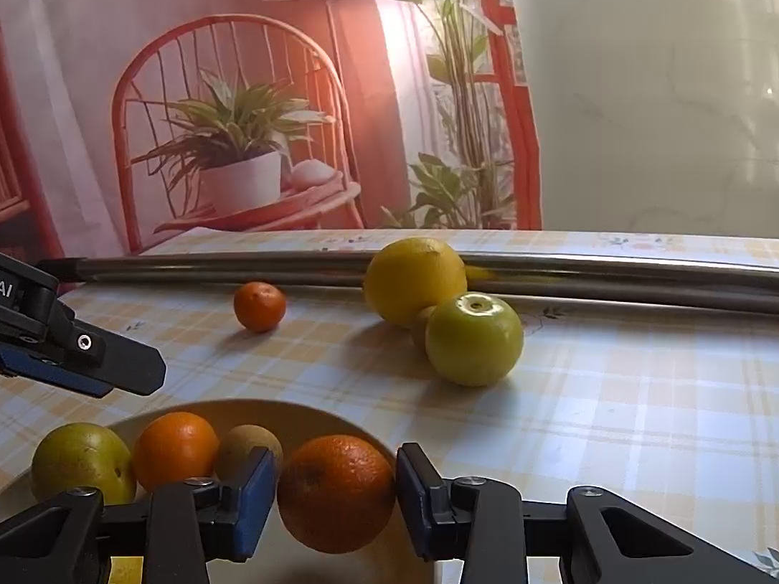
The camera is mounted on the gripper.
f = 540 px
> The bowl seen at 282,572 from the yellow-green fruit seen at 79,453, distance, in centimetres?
9.3 centimetres
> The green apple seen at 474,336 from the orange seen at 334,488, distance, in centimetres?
13.8 centimetres
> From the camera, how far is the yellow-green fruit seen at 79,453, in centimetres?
19.4 centimetres
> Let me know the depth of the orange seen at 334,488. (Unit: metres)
0.125 metres
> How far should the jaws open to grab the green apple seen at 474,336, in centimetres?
4.7 centimetres
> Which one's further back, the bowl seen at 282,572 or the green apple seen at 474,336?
the green apple
